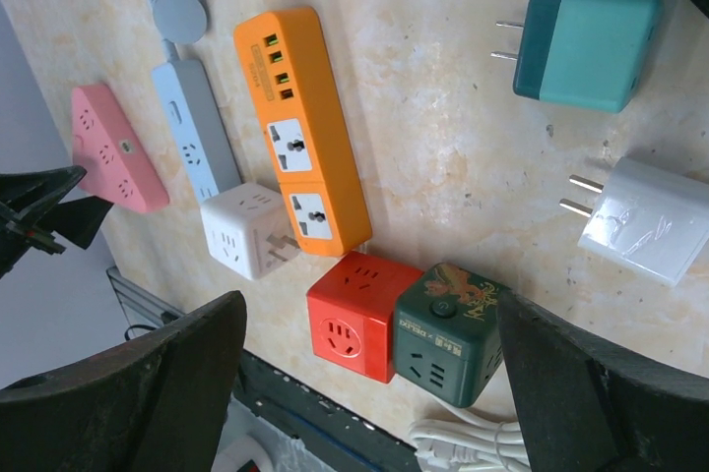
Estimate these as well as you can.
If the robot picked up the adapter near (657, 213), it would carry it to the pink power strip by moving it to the left in the frame.
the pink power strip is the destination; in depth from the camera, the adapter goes farther
